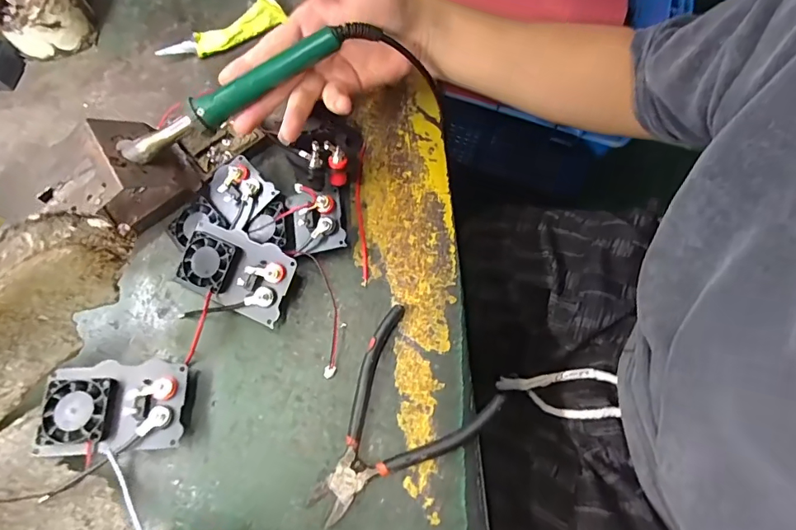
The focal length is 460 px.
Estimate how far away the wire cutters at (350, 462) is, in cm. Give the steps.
Opposite edges: (400, 305), (327, 527)
Real size ≈ 16.9 cm
Apparent size = √((400 − 327)² + (527 − 305)²) = 234 px
Distance = focal length × real size / apparent size = 460 × 16.9 / 234 = 33.2 cm
